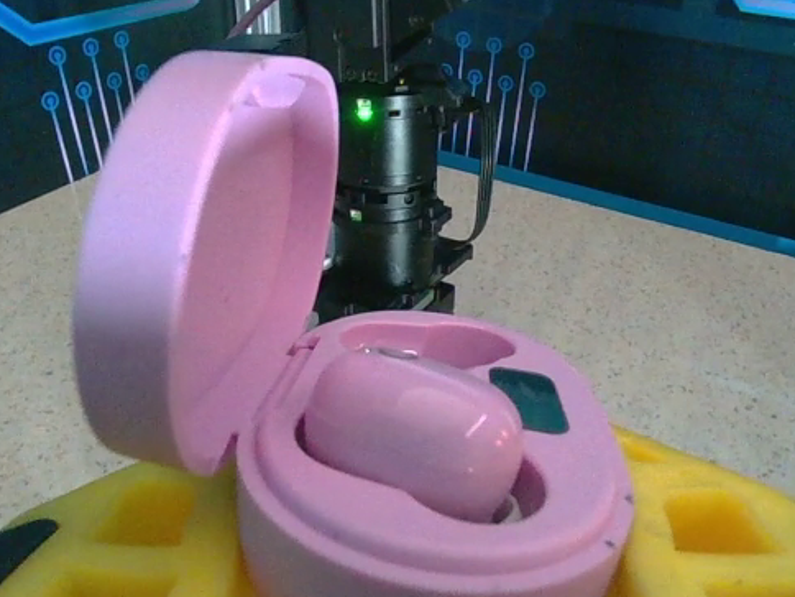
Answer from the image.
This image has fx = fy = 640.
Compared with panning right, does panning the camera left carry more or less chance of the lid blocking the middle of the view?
more
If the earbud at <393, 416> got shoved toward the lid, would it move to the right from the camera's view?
no
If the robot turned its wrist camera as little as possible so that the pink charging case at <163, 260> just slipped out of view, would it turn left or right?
right
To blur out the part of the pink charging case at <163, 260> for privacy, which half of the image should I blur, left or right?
left
